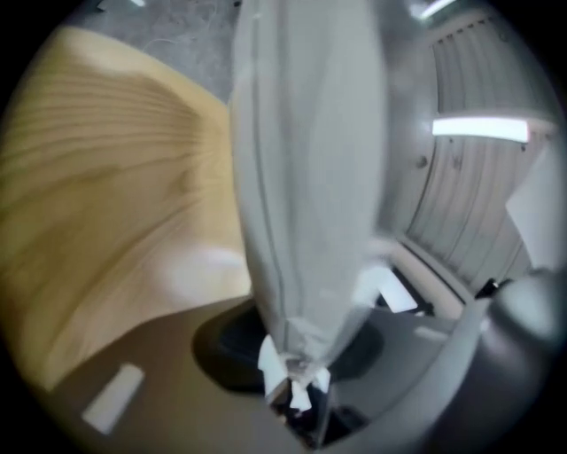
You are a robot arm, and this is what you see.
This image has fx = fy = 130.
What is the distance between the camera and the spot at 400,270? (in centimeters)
161.7 centimeters
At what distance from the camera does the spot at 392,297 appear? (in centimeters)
122.3 centimeters
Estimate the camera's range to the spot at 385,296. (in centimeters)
124.7 centimeters
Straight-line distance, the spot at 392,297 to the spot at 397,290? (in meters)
0.231 meters
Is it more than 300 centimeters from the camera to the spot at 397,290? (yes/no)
no
